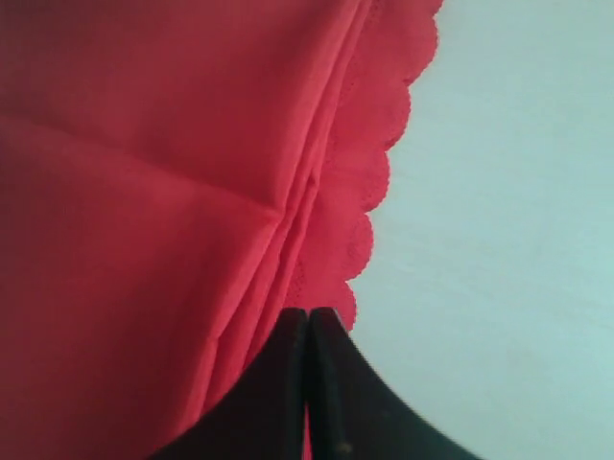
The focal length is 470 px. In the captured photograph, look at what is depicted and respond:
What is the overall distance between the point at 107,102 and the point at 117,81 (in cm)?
1.1

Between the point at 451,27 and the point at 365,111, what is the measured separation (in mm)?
65

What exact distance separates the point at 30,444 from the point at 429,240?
21.2 centimetres

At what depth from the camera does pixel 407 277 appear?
245mm

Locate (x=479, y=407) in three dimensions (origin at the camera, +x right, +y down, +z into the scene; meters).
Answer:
(0.089, 0.100, 0.243)

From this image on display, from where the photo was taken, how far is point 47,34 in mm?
232

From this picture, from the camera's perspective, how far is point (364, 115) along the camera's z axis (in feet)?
0.797

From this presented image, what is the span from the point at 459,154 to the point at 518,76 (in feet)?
0.170

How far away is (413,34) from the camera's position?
24.4 centimetres

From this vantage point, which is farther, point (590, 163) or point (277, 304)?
point (590, 163)

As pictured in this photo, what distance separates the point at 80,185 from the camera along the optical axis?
0.228m

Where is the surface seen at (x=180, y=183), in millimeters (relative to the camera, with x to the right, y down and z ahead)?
(-61, -14, 232)

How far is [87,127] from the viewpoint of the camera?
0.231 m

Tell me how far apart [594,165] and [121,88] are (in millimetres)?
246

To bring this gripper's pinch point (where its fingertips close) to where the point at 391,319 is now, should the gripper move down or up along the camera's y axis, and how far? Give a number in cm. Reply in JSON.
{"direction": "down", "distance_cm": 2.2}

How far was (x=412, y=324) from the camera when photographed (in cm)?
24.4

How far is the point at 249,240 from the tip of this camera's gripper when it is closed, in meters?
0.110

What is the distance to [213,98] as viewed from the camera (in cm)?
23.2

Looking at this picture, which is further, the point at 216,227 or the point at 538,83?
the point at 538,83

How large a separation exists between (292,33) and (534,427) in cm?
23.3

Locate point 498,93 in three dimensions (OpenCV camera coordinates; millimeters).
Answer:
(102, -62, 250)

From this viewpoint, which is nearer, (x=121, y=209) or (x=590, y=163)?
(x=121, y=209)

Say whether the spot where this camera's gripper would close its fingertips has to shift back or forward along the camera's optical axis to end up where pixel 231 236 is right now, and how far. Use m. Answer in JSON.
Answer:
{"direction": "forward", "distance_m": 0.106}

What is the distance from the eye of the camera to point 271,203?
0.742 feet

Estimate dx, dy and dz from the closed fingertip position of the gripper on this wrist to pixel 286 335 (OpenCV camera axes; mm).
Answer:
(-5, -8, -21)
